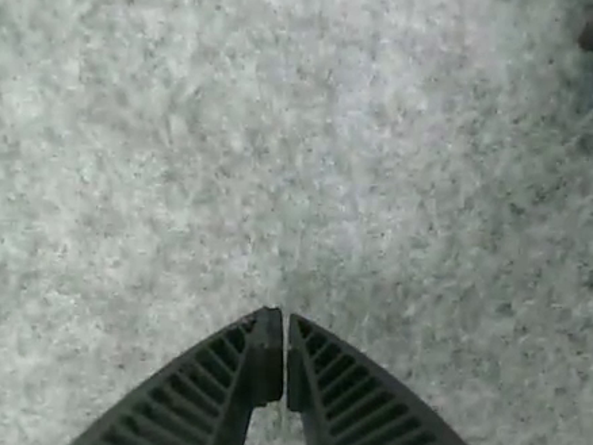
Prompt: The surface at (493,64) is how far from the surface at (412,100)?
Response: 2.0 cm

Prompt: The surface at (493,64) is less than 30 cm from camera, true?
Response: yes

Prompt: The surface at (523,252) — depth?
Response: 13.5 cm

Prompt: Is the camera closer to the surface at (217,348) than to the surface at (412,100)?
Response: yes

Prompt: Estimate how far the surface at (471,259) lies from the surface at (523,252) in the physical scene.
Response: 1.1 cm

